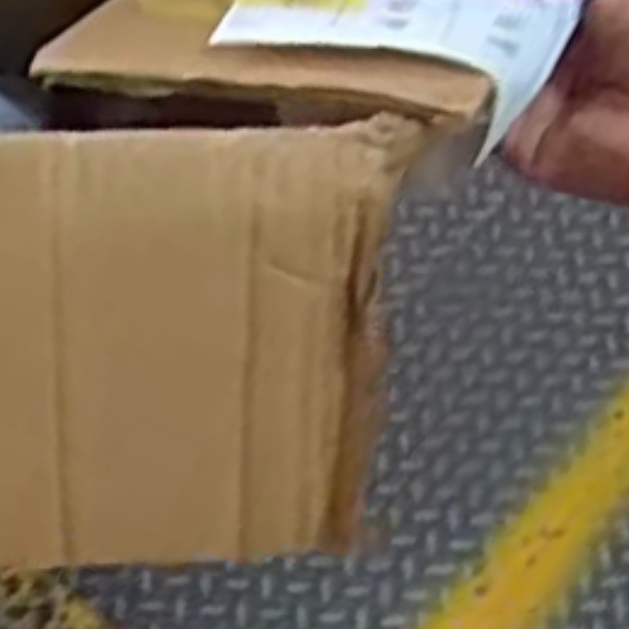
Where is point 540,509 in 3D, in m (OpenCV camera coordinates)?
(0.251, 0.218, 1.641)

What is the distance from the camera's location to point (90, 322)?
0.381 meters

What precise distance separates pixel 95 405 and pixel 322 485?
0.234ft

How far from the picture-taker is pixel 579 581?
166.0 cm

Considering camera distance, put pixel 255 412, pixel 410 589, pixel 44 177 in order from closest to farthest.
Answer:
pixel 44 177, pixel 255 412, pixel 410 589

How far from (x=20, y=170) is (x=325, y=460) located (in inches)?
4.80

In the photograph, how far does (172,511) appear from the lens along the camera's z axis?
0.412 meters

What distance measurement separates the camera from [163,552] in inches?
16.42

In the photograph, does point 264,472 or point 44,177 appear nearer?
point 44,177

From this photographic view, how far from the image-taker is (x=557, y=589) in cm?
165.7

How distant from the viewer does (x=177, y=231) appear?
0.371 m

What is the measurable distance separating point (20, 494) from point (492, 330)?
141.7 cm

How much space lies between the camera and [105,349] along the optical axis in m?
0.387

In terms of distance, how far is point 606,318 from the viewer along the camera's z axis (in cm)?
178.1

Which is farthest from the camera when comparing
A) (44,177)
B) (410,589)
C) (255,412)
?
(410,589)

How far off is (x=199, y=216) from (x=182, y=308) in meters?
0.027

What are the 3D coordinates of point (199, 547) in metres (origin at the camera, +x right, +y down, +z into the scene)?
(-0.034, 0.068, 0.418)

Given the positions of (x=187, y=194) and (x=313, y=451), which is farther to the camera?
(x=313, y=451)

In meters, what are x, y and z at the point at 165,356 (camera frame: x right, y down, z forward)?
(-0.040, 0.012, 0.389)

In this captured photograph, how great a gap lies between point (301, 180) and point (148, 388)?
72mm

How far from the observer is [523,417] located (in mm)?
1759

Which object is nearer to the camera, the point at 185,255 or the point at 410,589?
the point at 185,255
